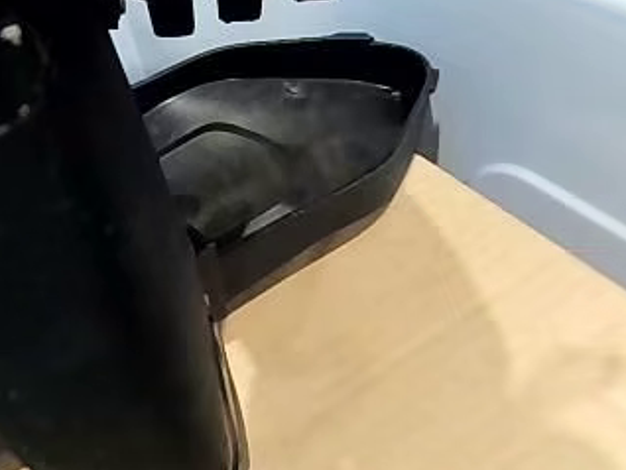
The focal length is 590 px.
> What's the camera depth reading for the spot at pixel (617, 423)?
19.5 centimetres
> How much distance separates the camera from the spot at pixel (103, 305)?
6.2 centimetres
> How much distance separates the camera from the spot at pixel (132, 394)?
6.9 centimetres
